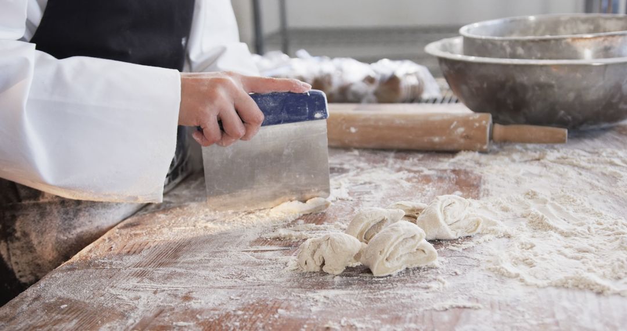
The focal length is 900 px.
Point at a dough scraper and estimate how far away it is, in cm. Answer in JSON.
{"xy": [273, 157], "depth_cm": 99.8}
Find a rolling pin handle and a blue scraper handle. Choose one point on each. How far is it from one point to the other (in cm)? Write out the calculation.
Rolling pin handle: at (528, 134), depth ~ 118.4 cm
Blue scraper handle: at (289, 107), depth ~ 96.4 cm
Gap across the image ~ 30.9 cm
Depth gap = 118.4 - 96.4 = 22.0 cm
Total distance = sqrt(gap across the image**2 + depth gap**2) = sqrt(30.9**2 + 22.0**2) = 37.9 cm
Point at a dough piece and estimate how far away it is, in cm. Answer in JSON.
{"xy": [397, 249], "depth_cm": 84.5}
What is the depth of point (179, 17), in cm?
105.4
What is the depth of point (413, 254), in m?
0.85
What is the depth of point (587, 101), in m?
1.15
